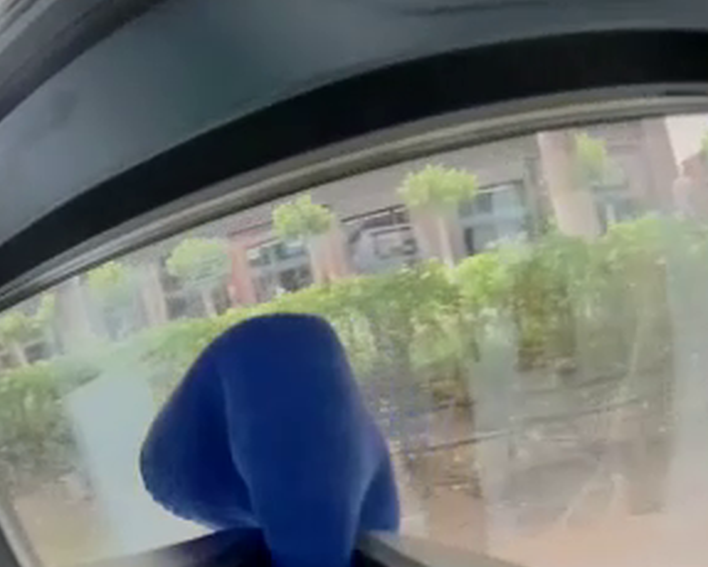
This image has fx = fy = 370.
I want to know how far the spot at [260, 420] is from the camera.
91 millimeters
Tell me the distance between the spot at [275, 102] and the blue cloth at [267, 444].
105 millimeters
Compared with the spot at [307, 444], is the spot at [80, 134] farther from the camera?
yep
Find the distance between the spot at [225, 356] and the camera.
100 millimeters
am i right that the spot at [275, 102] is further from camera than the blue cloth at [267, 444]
yep
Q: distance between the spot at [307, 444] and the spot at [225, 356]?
34 millimeters
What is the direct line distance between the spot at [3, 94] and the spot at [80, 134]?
65 millimeters
